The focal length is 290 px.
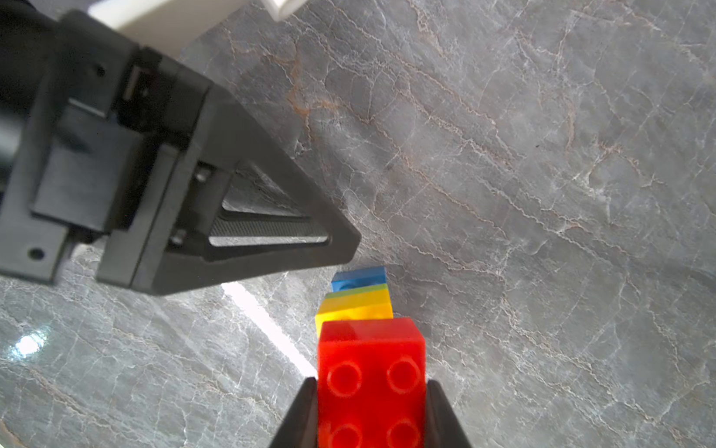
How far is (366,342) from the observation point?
0.275 ft

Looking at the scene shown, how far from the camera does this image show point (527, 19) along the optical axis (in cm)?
17.0

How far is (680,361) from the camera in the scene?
182 millimetres

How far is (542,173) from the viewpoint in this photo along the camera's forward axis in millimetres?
177

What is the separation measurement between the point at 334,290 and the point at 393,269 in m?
0.041

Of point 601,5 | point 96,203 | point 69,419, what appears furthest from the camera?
point 69,419

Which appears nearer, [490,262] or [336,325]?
[336,325]

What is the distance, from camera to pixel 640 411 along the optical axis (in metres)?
0.186

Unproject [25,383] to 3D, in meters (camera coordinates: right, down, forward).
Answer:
(-0.217, 0.097, 0.200)

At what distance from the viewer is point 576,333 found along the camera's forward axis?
0.183 metres

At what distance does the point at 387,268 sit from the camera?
18.5 centimetres

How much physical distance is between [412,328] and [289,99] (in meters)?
0.144

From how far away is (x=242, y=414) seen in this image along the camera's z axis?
0.641 ft

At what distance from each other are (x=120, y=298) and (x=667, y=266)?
1.141ft

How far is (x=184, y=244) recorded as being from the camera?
10.6cm

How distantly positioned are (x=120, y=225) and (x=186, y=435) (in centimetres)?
17.3

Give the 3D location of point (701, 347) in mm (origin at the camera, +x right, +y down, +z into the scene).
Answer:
(225, 76, 181)

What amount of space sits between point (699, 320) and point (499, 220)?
146 mm

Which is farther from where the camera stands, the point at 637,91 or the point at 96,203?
the point at 637,91

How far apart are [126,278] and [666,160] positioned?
27.9cm

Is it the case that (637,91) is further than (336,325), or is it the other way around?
(637,91)

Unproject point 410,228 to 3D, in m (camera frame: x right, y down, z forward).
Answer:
(0.033, 0.003, 0.182)

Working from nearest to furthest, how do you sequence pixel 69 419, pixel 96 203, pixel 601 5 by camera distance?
pixel 96 203, pixel 601 5, pixel 69 419
